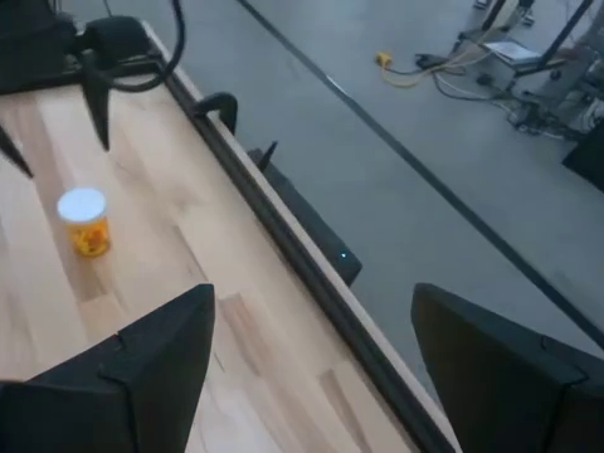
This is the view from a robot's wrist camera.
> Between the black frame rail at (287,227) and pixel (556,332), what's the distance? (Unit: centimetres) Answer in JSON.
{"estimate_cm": 160.3}
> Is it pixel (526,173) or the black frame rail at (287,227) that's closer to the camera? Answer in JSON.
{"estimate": "black frame rail at (287,227)"}
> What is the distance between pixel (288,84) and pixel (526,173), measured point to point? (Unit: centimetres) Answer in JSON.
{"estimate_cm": 142.3}
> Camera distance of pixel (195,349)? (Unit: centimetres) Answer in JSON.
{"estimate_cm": 8.7}
